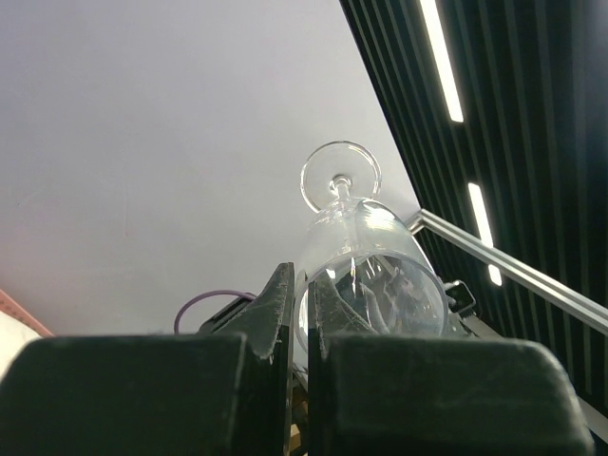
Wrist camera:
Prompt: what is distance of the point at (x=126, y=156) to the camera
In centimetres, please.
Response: It's roughly 69.0 cm from the lens.

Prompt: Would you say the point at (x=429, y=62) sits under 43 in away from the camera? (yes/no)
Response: No

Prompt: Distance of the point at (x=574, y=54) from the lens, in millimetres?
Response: Around 1594 mm.

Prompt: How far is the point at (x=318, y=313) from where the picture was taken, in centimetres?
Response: Roughly 9.3 cm from the viewpoint.

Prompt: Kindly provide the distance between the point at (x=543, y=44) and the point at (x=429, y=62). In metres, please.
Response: Close to 0.803 m.

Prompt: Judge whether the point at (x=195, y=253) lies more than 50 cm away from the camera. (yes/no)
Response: Yes

